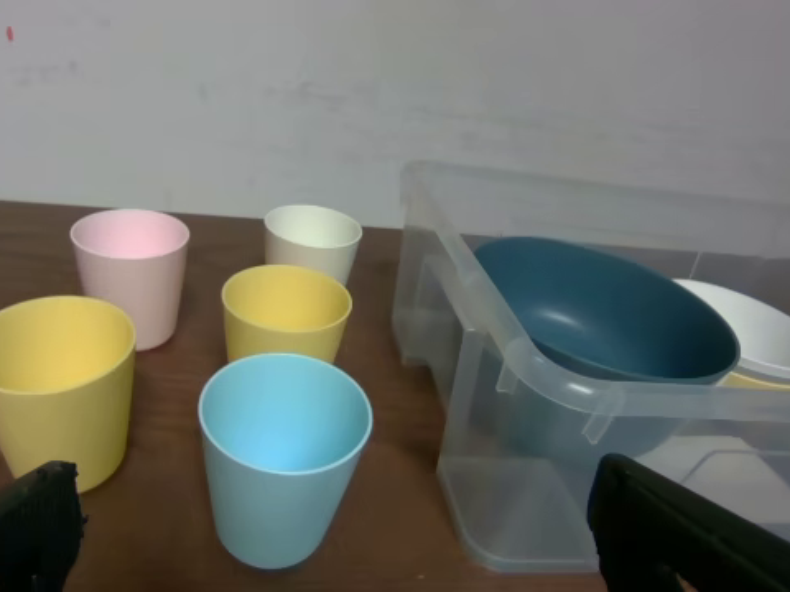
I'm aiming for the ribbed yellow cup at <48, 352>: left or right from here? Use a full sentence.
Relative to my fingers, the ribbed yellow cup at <48, 352> is on my left.
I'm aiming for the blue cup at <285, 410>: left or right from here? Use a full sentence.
Relative to my fingers, the blue cup at <285, 410> is on my left.
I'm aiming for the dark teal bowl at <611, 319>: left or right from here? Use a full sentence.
Relative to my fingers, the dark teal bowl at <611, 319> is on my right.
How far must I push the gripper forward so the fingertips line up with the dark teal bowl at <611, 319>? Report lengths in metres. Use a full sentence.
In the pointing direction, the distance still to close between the jaws and the dark teal bowl at <611, 319> is 0.282 metres.
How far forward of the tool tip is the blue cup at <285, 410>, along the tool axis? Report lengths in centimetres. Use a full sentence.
Along where the gripper points, the separation between its tips and the blue cup at <285, 410> is 15.2 centimetres.
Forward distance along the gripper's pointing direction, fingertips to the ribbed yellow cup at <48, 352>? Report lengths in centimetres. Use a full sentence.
The fingertips would draw level with the ribbed yellow cup at <48, 352> after a forward move of 17.8 centimetres.
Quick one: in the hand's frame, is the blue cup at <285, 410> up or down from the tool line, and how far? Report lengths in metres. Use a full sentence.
For the arm to point straight at the blue cup at <285, 410>, its up/down shift in the gripper's own frame is 0.102 metres down.
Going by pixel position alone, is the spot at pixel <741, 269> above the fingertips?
Yes.
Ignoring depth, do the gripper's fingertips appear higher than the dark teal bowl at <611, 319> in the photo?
No.
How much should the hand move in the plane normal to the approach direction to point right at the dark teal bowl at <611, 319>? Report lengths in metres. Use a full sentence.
The in-plane displacement from the gripper axis to the dark teal bowl at <611, 319> amounts to 0.216 metres right and 0.120 metres down.
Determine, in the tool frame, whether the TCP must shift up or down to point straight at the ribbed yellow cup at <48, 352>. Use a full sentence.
In gripper coordinates, pointing straight at the ribbed yellow cup at <48, 352> requires the gripper to move down.
